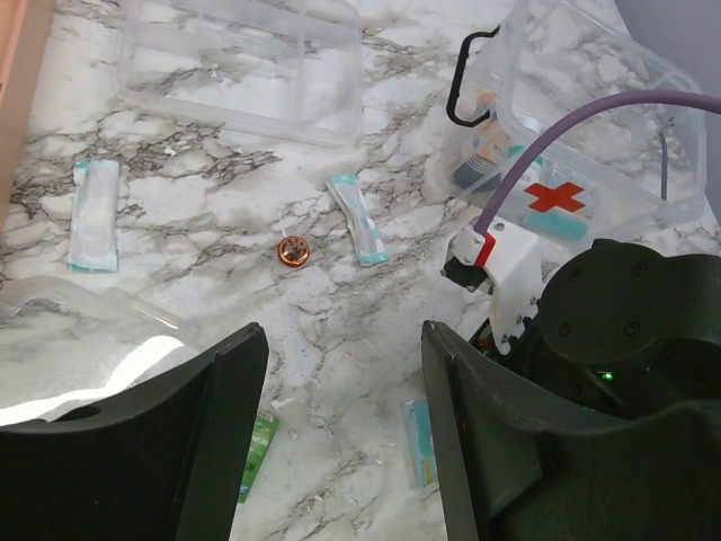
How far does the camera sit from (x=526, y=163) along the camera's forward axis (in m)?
0.23

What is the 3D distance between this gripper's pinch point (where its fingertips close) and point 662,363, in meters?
0.12

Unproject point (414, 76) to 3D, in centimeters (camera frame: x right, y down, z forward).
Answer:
(5.2, -21.3, 46.7)

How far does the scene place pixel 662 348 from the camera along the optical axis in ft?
0.53

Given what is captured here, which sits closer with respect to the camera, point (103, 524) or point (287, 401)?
point (103, 524)

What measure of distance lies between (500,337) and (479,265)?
48mm

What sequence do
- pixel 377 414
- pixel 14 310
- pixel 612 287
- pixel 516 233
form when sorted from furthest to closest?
pixel 377 414, pixel 14 310, pixel 516 233, pixel 612 287

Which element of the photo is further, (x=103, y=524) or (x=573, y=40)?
(x=573, y=40)

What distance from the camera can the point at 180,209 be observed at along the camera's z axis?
352 mm

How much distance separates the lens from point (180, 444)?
3.12 inches

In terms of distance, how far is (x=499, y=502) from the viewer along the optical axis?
0.07 m

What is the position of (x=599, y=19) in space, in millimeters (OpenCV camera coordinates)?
(318, -347, 591)

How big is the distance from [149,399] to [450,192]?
15.74 inches

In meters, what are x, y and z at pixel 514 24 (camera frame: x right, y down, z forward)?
(0.127, -0.214, 0.371)

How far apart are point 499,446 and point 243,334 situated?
0.281 feet

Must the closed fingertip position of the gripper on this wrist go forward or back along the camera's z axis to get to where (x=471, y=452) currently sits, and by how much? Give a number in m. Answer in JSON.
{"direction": "back", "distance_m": 0.064}

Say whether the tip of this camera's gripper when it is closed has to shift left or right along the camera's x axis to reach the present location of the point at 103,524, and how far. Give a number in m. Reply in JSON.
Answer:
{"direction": "left", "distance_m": 0.029}

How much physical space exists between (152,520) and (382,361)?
313mm

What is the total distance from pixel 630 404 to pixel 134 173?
0.36m

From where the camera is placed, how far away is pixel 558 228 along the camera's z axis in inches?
17.87

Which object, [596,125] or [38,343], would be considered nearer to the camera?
[38,343]

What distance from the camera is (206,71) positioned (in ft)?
1.27

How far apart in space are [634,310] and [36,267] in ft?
1.20

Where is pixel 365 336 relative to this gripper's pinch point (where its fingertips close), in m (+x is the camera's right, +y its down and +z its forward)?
(0.008, 0.033, 0.229)

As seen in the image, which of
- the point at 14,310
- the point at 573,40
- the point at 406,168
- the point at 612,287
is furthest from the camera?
the point at 573,40

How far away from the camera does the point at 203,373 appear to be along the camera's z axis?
0.10 metres

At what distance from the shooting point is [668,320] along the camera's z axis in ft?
0.52
